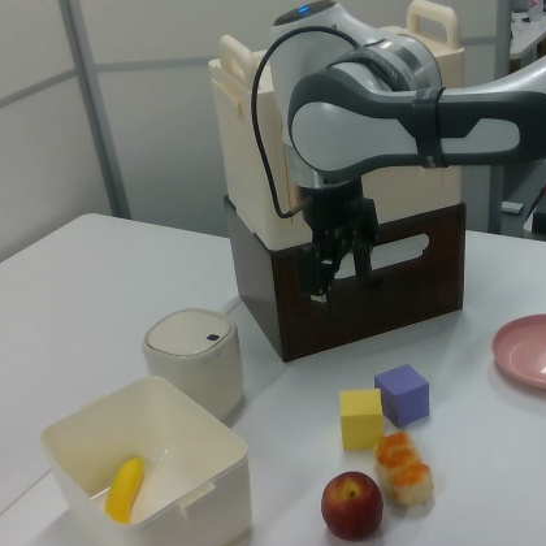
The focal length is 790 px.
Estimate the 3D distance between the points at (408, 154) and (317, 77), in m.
0.110
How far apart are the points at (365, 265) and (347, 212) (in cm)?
13.1
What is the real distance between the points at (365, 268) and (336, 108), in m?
0.344
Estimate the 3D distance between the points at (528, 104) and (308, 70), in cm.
25.4
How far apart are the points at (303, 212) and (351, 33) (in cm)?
21.7
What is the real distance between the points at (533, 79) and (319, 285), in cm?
36.3
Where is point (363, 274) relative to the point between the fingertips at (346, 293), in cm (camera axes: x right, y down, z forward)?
2.3, -2.4, 2.7
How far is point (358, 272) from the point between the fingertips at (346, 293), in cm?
4.4
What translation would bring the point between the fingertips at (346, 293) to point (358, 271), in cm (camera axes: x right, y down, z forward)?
1.6, -2.9, 2.8
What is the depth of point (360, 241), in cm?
96.6
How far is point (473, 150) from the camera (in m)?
0.667
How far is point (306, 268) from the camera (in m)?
0.908
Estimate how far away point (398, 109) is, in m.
0.676
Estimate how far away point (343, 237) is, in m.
0.927
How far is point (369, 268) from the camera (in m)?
1.013
